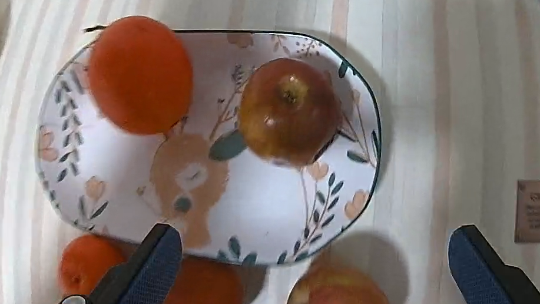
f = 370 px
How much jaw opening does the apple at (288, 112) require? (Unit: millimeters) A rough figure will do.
58

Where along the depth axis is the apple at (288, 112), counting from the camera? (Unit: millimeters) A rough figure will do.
198

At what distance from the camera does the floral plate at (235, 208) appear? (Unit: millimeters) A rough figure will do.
242

